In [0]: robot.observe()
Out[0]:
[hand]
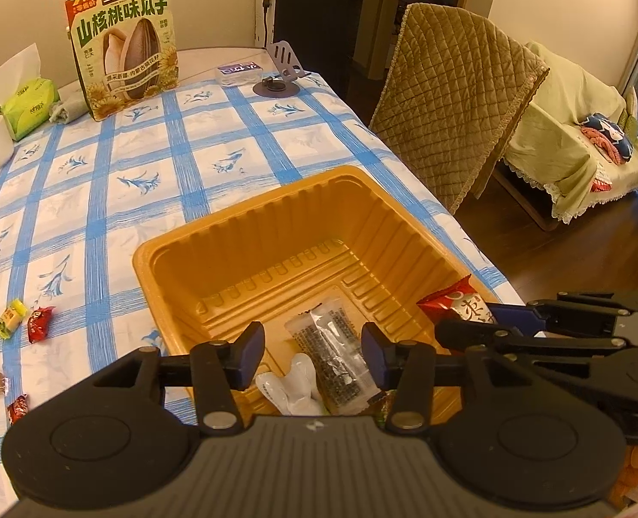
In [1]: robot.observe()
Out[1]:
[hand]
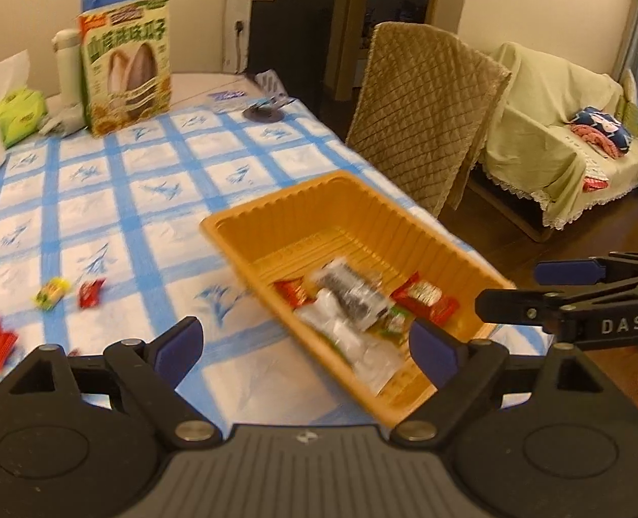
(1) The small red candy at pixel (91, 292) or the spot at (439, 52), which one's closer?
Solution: the small red candy at pixel (91, 292)
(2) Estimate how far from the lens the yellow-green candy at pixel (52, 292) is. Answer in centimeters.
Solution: 33.4 cm
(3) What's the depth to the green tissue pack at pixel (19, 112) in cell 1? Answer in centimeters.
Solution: 54.3 cm
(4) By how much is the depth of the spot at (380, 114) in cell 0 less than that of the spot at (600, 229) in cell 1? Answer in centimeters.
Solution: 115.5 cm
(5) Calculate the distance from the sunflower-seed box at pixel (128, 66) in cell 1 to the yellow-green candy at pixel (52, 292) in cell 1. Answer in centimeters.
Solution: 45.8 cm
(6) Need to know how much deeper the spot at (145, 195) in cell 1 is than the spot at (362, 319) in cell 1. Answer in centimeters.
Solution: 12.6 cm
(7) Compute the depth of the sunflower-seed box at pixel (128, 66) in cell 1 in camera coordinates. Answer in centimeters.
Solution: 56.7 cm
